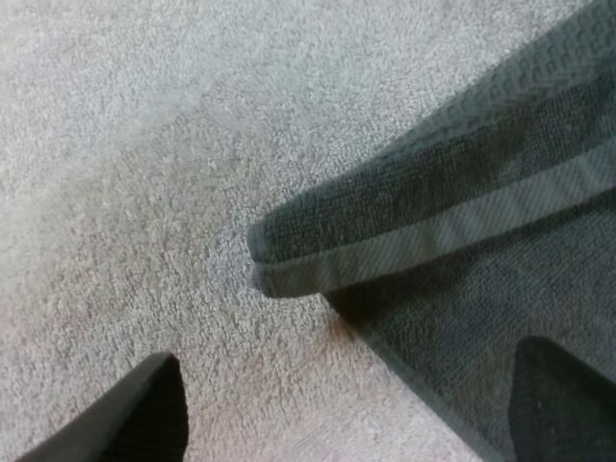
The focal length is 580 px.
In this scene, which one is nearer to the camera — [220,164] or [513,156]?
[513,156]

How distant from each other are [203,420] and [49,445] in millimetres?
204

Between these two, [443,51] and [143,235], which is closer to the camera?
[443,51]

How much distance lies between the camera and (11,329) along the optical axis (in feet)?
0.923

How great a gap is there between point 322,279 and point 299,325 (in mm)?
25

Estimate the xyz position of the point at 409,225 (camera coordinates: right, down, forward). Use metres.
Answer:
(0.037, -0.007, 0.243)

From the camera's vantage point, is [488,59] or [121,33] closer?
[488,59]

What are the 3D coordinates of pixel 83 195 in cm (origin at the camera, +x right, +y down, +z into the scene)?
(-11.0, -2.1, 27.5)

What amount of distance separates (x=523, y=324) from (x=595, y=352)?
0.098ft

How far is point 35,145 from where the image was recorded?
279 millimetres

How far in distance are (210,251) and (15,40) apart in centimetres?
13.9

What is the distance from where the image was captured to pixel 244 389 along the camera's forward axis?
26.2 cm

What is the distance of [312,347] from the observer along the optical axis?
25.7 cm

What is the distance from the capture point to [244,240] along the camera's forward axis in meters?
0.262

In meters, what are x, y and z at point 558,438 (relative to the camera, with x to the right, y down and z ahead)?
(0.034, 0.028, 0.085)

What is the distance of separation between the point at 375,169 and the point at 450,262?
0.050 meters

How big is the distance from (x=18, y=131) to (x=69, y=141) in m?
0.027

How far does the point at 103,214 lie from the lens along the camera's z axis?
0.895 feet

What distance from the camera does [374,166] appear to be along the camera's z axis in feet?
0.809

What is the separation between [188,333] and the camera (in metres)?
0.266

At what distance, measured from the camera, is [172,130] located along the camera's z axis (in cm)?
26.7
